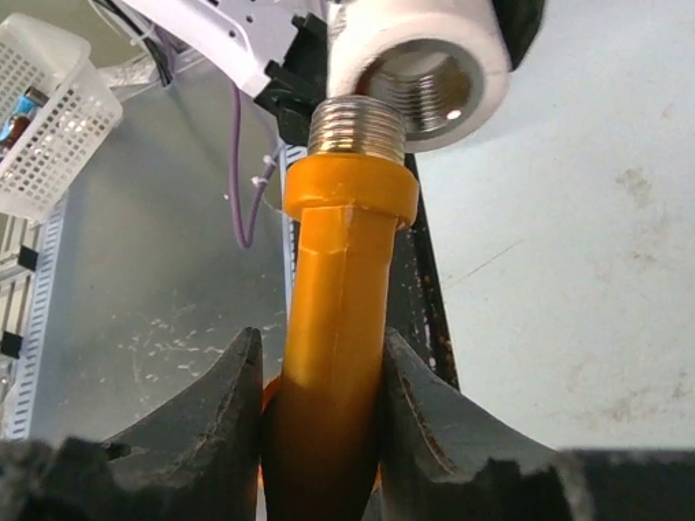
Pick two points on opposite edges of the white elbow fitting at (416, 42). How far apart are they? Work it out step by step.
Physical size ≈ 3.5 cm
Edges: (330, 40), (504, 45)
Size in the image = √((504 - 330)² + (45 - 40)²) = 174 px
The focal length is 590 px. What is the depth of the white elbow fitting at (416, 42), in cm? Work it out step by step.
Depth = focal length · physical size / size in the image = 590 · 3.5 / 174 = 11.9 cm
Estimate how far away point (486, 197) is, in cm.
50.6
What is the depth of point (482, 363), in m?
0.449
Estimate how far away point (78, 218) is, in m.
0.779
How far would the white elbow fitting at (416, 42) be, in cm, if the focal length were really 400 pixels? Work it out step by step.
Depth = focal length · physical size / size in the image = 400 · 3.5 / 174 = 8.0 cm
